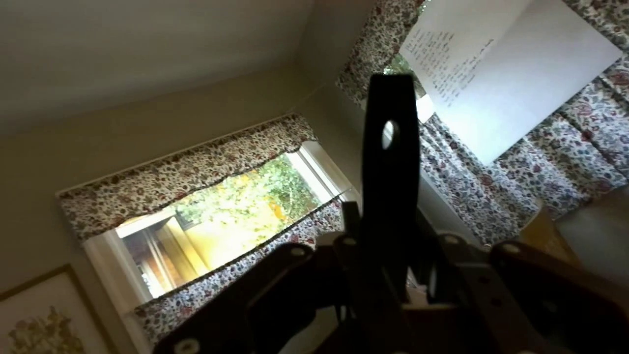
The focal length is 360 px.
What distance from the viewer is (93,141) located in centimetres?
194.3

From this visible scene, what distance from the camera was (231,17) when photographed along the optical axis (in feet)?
6.610

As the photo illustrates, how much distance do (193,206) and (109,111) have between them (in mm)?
741

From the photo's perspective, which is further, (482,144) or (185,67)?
(185,67)

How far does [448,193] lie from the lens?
2.072m

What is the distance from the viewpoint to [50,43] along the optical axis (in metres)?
1.560

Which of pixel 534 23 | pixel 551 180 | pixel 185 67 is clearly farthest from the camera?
pixel 185 67

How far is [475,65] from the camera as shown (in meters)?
1.731

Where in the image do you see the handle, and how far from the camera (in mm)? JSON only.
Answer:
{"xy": [390, 162], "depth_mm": 129}

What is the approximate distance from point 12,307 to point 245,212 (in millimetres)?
1088

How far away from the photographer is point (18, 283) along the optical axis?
1.555 meters

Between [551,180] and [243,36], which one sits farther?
[243,36]

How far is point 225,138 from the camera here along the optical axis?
86.39 inches

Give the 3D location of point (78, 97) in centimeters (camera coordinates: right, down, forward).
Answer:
(-123.5, -42.5, 187.1)

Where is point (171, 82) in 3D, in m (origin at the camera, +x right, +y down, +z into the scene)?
(-0.874, -0.582, 2.170)

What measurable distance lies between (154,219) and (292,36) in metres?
1.494

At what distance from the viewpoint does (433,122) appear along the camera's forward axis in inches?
79.59

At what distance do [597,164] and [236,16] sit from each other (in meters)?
1.913
